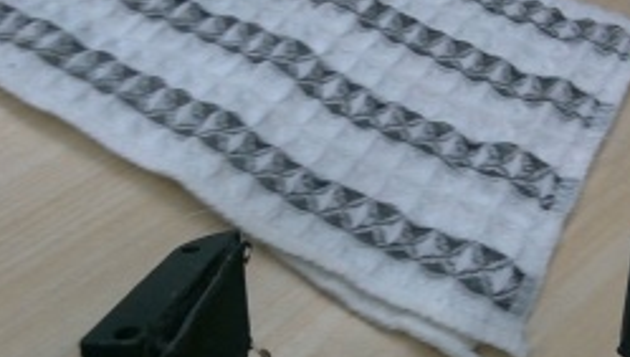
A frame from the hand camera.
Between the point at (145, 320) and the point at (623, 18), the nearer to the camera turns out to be the point at (145, 320).
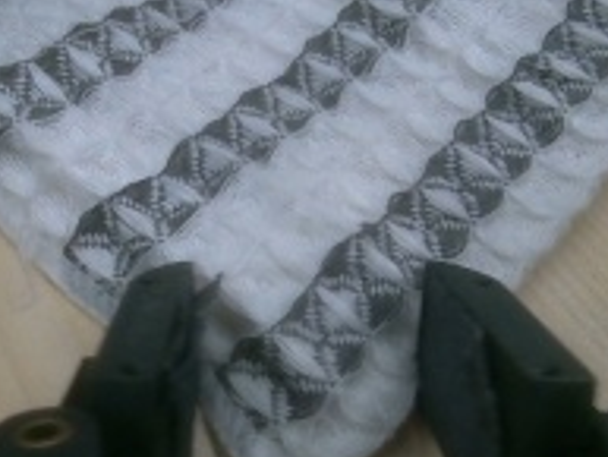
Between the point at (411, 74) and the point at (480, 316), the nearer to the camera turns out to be the point at (480, 316).
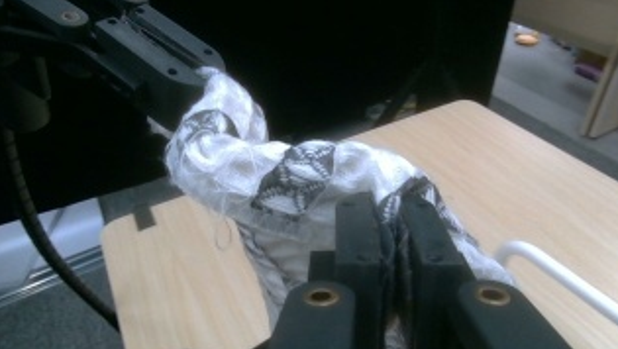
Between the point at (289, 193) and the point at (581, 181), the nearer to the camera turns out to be the point at (289, 193).
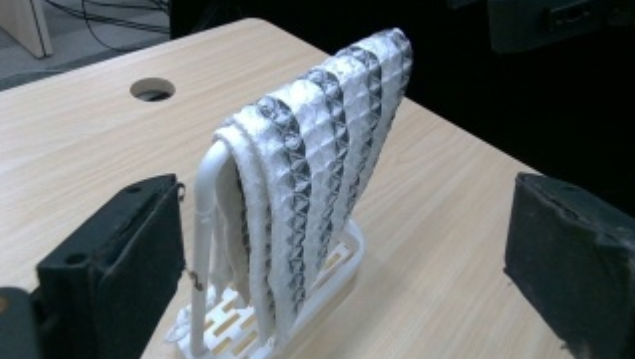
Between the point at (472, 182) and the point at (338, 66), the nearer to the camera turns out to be the point at (338, 66).
